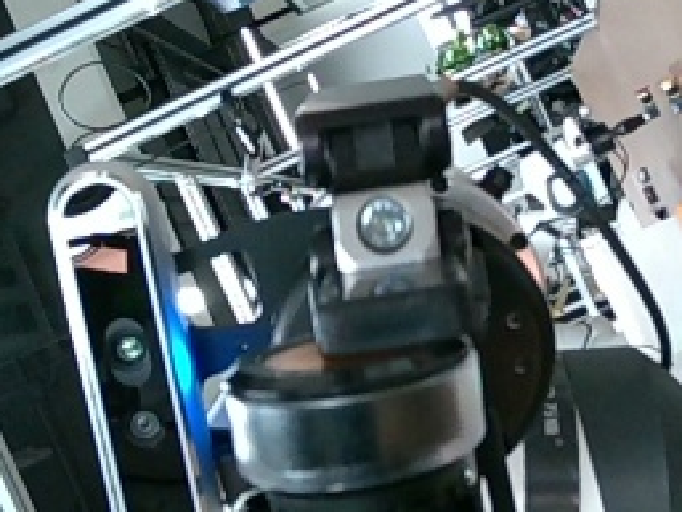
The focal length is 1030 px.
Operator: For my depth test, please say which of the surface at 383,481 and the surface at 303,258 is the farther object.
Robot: the surface at 303,258
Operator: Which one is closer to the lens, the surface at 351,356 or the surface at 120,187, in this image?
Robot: the surface at 351,356
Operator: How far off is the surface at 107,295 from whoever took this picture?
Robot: 10.9 inches
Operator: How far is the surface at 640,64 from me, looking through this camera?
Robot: 100.8 inches
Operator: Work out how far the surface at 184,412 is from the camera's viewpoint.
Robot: 11.0 inches
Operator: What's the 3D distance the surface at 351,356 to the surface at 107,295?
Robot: 5.8 inches
